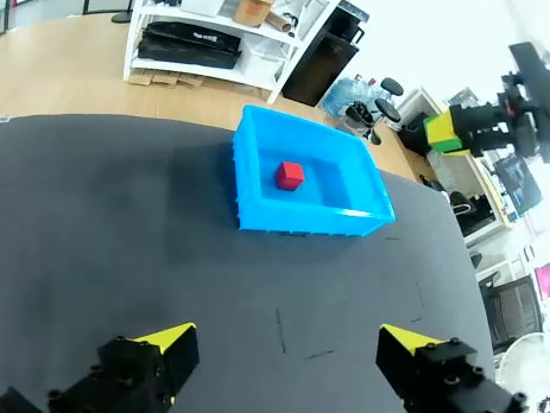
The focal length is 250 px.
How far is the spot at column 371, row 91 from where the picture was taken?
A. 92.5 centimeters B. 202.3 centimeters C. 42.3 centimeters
B. 202.3 centimeters
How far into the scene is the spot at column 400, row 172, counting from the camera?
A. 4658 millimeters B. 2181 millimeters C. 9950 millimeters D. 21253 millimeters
B. 2181 millimeters
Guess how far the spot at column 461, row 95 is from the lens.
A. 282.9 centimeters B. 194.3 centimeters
B. 194.3 centimeters
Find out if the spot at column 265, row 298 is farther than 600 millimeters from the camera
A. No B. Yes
A. No
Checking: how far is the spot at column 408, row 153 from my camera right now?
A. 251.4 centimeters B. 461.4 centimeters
A. 251.4 centimeters
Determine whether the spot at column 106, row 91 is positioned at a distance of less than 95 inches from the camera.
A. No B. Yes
B. Yes
